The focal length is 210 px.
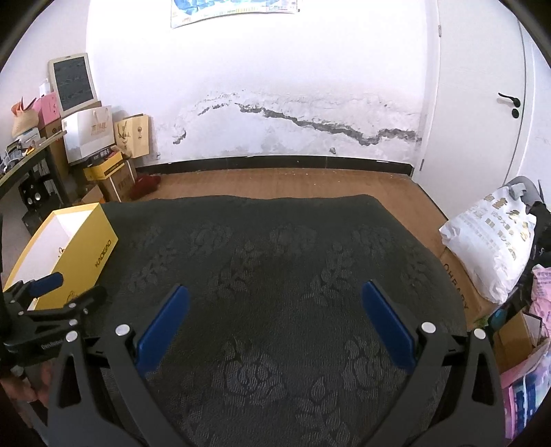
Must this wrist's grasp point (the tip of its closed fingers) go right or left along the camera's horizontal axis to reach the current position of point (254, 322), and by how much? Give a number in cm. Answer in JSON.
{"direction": "left", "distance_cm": 3.2}

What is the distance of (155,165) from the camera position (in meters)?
1.617

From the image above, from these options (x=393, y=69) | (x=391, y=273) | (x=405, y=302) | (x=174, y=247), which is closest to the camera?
(x=405, y=302)

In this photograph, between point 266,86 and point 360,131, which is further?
point 360,131

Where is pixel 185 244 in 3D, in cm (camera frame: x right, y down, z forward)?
(-18.3, 3.8, 39.4)

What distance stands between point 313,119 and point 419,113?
37.10 inches

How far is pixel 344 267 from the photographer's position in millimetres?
347

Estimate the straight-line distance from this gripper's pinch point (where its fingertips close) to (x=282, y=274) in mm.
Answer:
215

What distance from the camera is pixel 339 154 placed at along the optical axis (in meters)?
1.579

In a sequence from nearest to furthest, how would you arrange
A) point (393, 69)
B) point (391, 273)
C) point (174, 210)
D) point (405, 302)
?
point (405, 302) → point (391, 273) → point (174, 210) → point (393, 69)

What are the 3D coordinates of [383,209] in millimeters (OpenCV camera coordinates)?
(265, -39, 478)

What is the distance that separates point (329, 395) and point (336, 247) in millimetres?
262

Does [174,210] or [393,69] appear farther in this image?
[393,69]

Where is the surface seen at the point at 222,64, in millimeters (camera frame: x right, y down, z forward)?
(-381, -1140, 1133)

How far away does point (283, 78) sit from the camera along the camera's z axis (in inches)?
47.92

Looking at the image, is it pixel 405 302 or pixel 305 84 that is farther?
pixel 305 84

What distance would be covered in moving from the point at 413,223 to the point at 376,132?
797 mm

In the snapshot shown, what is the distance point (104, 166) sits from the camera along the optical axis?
1.040m

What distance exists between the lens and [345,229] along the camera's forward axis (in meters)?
0.423

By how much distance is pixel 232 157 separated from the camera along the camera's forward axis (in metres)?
1.607

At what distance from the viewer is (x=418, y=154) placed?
4.742ft

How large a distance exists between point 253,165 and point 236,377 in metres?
1.597

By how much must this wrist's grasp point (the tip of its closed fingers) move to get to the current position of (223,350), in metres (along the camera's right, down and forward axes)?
(-0.073, 0.131, 0.111)

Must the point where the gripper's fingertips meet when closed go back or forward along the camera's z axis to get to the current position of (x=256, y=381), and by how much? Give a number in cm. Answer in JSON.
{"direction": "forward", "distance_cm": 7.8}

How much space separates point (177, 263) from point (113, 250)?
191 millimetres

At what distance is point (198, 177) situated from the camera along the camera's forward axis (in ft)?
5.193

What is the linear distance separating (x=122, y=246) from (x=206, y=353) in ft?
1.057
